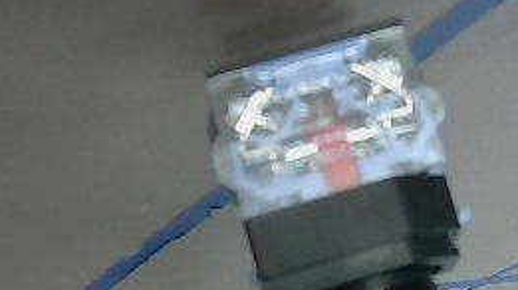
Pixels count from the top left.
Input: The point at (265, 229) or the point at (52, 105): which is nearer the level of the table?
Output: The point at (52, 105).
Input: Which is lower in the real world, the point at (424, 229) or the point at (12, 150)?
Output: The point at (12, 150).
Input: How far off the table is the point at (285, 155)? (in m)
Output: 0.027 meters.
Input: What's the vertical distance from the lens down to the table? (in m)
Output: 0.078 meters.
